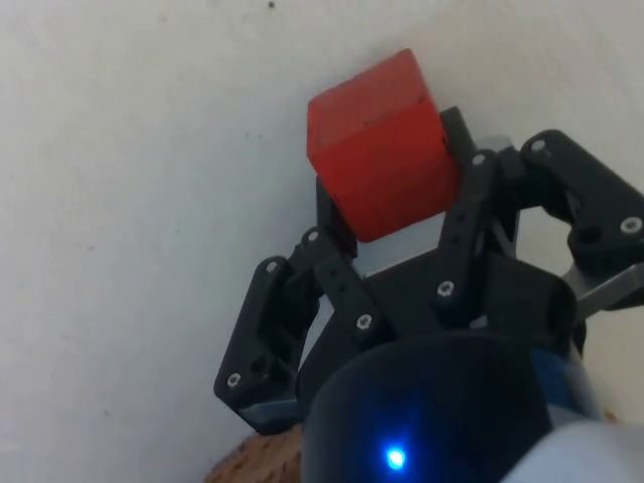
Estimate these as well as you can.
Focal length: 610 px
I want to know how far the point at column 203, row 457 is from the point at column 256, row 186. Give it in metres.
approximately 0.231 metres
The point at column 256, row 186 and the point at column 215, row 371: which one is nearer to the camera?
the point at column 256, row 186
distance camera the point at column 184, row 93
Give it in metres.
approximately 0.291 metres
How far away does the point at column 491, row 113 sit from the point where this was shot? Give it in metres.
approximately 0.302 metres
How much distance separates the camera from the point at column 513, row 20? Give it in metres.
approximately 0.276 metres
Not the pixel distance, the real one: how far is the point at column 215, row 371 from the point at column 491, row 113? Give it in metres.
approximately 0.234 metres
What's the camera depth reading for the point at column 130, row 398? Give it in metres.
approximately 0.412 metres
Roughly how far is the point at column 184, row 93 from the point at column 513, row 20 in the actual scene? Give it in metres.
approximately 0.154 metres
